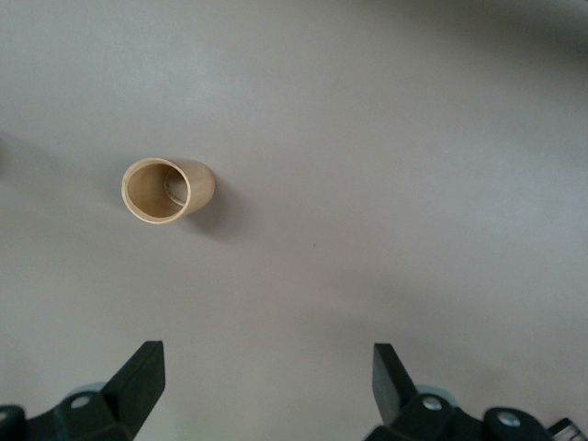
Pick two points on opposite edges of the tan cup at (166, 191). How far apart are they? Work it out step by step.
True span ≈ 13.1 cm
Endpoints: (121, 191), (213, 191)
Span in pixels = 213 - 121 = 92 px
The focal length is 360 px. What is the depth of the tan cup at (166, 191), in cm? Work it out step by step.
Distance from the camera = focal length × true span / span in pixels = 360 × 13.1 / 92 = 51.3 cm
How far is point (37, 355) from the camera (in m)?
0.605
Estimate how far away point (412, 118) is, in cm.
53.3
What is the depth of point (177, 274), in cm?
58.0
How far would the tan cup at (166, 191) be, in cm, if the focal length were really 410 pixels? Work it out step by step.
Distance from the camera = focal length × true span / span in pixels = 410 × 13.1 / 92 = 58.4 cm
